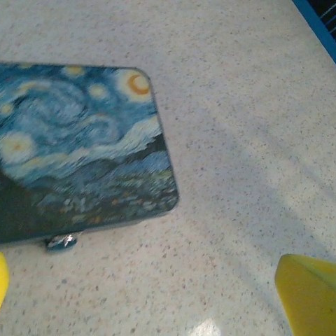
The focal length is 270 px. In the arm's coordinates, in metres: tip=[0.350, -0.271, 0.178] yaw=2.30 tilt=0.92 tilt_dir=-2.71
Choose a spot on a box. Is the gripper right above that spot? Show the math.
Box: at (39, 140)
Going straight down, the gripper lands at: (74, 274)
Error right in the image ≈ -0.043 m
Error up in the image ≈ 0.084 m
Image right, in the arm's axes = (cos(yaw), sin(yaw)) = (cos(2.30), sin(2.30)) = (-0.666, 0.746)
Image up, in the arm's axes = (-sin(yaw), cos(yaw)) = (-0.746, -0.666)
Move = error right · image right + error up · image up = -0.043 · (-0.666, 0.746) + 0.084 · (-0.746, -0.666) = (-0.034, -0.088) m
New position = tip + move = (0.350, -0.271) + (-0.034, -0.088) = (0.316, -0.359) m
Length of the move = √((-0.034)² + (-0.088)²) = 0.094 m
Lined up (within 0.02 m)? 0.094 ≥ 0.02, so no
